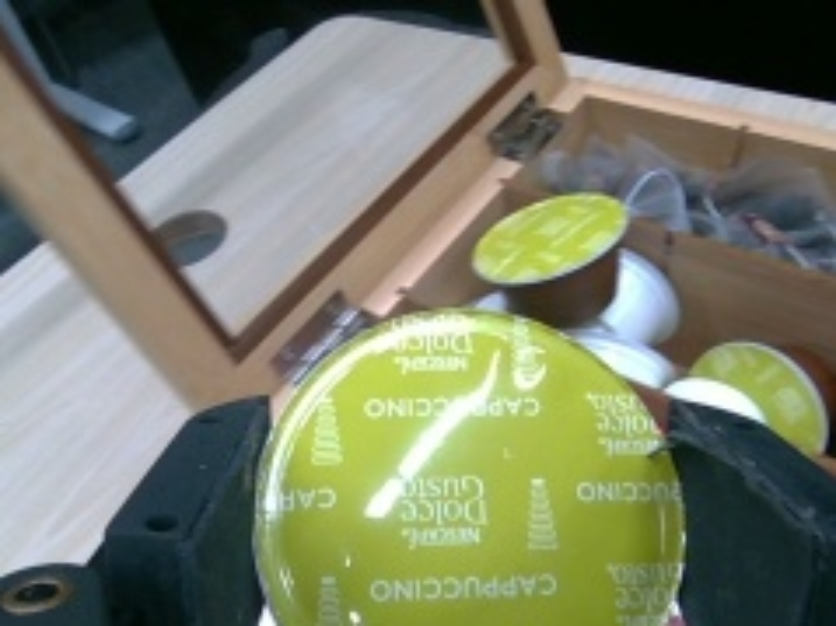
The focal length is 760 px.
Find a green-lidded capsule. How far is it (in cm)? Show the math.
Pixel: (470, 526)
Endpoints: (253, 528), (683, 528)
Size in pixels = 683 - 253 = 430 px
Real size ≈ 4.8 cm
Depth = focal length · real size / size in pixels = 760 · 4.8 / 430 = 8.5 cm
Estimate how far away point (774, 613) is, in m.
0.075
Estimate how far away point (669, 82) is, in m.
0.451
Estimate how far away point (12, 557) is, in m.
0.322
